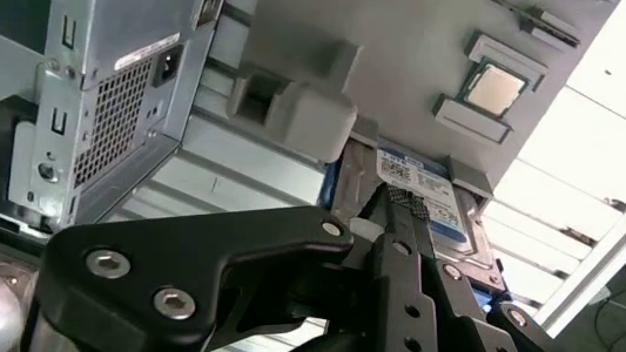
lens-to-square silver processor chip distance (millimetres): 327
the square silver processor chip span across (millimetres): 33
